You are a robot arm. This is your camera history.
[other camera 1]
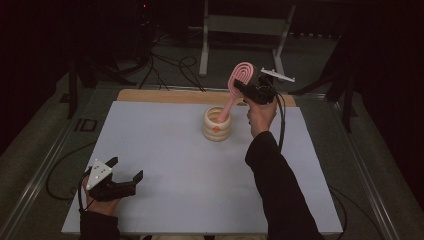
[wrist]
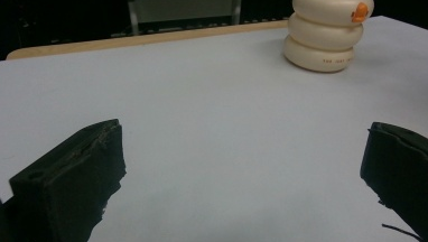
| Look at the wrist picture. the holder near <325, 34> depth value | 12.2 in. |
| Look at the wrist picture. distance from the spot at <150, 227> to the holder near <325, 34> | 11.8 in. |
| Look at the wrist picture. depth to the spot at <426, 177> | 2.5 in. |
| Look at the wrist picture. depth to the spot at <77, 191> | 2.6 in. |
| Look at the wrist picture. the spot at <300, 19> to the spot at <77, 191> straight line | 13.4 in. |
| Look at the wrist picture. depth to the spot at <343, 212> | 6.8 in. |
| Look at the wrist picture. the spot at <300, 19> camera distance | 12.8 in. |
